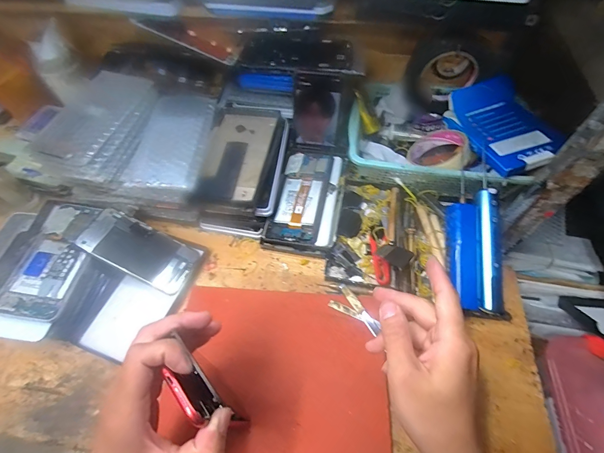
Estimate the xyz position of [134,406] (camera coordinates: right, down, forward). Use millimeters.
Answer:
(-114, 122, 213)

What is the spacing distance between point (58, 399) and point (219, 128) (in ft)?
1.32

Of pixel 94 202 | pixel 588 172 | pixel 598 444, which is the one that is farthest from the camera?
pixel 94 202

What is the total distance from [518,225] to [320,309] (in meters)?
0.26

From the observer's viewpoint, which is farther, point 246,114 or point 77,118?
point 246,114

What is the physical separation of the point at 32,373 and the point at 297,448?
12.69 inches

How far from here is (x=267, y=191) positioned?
0.44 meters

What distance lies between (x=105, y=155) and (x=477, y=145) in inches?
19.59

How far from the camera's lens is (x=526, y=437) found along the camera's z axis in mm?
331

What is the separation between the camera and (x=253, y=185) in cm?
42.6

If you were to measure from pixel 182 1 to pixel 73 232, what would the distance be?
34.0 cm

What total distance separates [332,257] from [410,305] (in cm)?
15.4

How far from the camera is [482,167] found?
470 mm

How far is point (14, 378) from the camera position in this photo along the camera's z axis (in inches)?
14.49

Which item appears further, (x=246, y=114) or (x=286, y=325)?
(x=246, y=114)

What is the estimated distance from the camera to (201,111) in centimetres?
45.7

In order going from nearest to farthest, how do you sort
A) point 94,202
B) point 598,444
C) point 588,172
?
point 588,172, point 598,444, point 94,202

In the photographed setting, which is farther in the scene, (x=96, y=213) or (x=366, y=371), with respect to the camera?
(x=96, y=213)

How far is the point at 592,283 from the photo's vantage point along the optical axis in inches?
19.70

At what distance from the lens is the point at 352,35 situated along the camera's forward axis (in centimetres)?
47.4

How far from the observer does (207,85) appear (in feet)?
1.56

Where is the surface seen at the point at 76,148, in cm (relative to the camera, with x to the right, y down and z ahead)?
(-27.7, -9.6, 38.8)

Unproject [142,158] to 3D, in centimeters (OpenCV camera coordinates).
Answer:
(-21.1, -9.0, 41.7)
